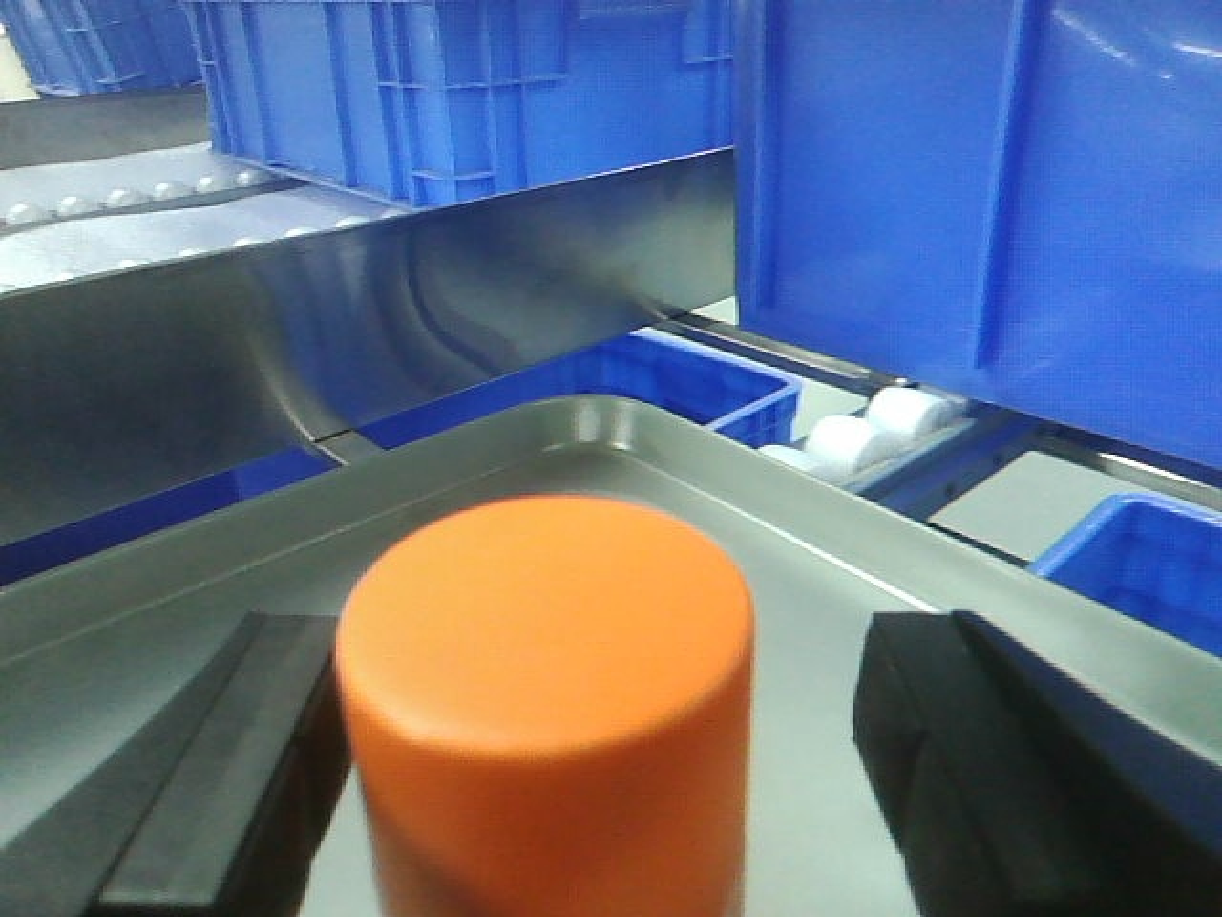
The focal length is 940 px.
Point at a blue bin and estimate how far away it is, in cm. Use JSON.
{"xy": [100, 46], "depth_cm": 98.9}
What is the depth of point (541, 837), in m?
0.090
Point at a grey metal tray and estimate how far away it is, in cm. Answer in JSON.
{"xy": [829, 558], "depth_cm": 26.5}
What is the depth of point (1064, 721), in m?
0.084
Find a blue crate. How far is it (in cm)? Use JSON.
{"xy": [422, 104], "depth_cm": 59.6}
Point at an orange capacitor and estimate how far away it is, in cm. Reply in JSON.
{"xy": [545, 650], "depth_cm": 9.9}
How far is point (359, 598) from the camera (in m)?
0.106
